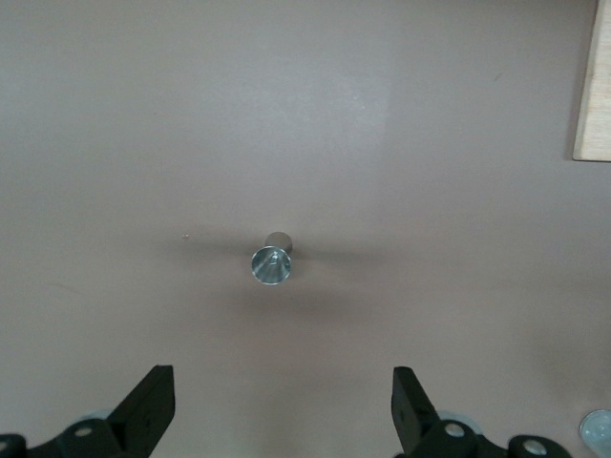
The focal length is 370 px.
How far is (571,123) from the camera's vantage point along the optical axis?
52.9cm

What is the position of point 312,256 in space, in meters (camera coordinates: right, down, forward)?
(0.006, 0.035, 0.559)

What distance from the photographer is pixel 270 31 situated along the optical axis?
19.70 inches

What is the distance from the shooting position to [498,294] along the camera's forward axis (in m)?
0.57

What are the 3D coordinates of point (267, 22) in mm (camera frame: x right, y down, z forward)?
(-56, -286, 498)

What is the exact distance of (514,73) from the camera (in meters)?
0.52

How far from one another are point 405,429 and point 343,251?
1.399 feet

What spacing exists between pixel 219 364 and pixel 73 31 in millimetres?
521

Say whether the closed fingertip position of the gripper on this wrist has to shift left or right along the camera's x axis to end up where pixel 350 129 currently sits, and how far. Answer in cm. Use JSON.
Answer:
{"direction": "right", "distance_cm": 7.0}

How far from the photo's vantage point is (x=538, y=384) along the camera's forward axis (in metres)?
0.60

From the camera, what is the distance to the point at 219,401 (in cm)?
59.8

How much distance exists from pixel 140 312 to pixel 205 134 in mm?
290

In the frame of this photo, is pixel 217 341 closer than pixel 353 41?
No

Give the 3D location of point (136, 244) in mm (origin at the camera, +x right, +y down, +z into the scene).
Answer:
(-257, 17, 549)

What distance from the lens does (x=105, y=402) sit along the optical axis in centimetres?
59.3

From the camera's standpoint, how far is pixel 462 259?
0.56 m

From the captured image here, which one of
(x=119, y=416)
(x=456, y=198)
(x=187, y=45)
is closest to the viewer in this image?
(x=119, y=416)

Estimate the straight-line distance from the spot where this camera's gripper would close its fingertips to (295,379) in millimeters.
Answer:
465

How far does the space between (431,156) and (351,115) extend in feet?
0.42

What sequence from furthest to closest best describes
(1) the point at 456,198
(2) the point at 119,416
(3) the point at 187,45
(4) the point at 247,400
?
(4) the point at 247,400, (1) the point at 456,198, (3) the point at 187,45, (2) the point at 119,416

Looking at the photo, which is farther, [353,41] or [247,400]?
[247,400]

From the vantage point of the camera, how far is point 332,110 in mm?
521

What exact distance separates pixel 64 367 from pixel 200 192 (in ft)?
1.18

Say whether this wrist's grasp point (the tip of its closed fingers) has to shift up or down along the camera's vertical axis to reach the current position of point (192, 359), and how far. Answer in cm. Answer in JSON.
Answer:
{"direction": "down", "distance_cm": 13.8}

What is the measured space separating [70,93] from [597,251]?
2.656 feet

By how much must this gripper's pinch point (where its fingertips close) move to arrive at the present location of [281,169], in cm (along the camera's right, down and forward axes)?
(-3.0, -15.4, 37.0)

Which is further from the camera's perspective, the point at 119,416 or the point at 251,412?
the point at 251,412
